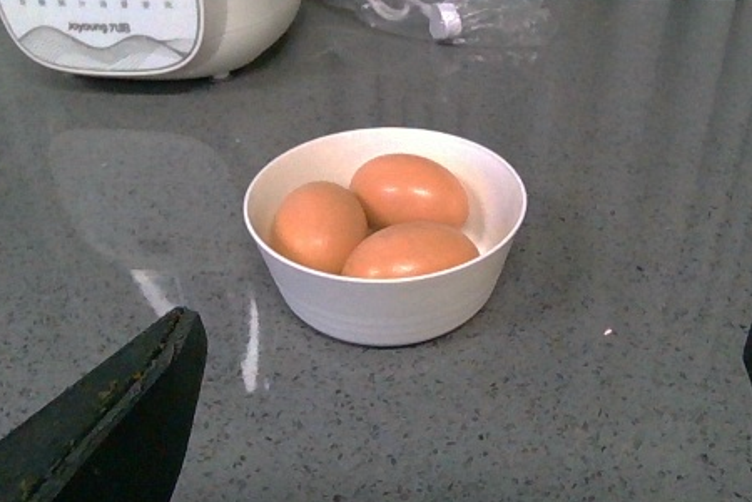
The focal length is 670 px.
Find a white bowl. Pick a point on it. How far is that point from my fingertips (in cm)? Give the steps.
Where the fingertips would meet: at (461, 327), depth: about 10.0 cm
White bowl: at (353, 310), depth: about 24.2 cm
Ahead = object depth - fingertip depth = 24.2 - 10.0 = 14.2 cm
Right of the fingertips: about -2.8 cm
Down from the fingertips: about 2.6 cm
Straight-line distance = sqrt(ahead^2 + right^2 + down^2) = sqrt(14.2^2 + (-2.8)^2 + 2.6^2) = 14.7 cm
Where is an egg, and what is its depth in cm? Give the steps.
Pixel: (410, 248)
Edges: (348, 257), (470, 242)
Apparent size = sqrt((470 - 348)^2 + (257 - 242)^2) = 123 px
Real size: about 4.8 cm
Distance = focal length * real size / apparent size = 670 * 4.8 / 123 = 26.1 cm
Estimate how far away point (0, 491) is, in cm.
6.3
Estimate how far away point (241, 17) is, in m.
0.462
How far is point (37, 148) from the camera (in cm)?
41.4
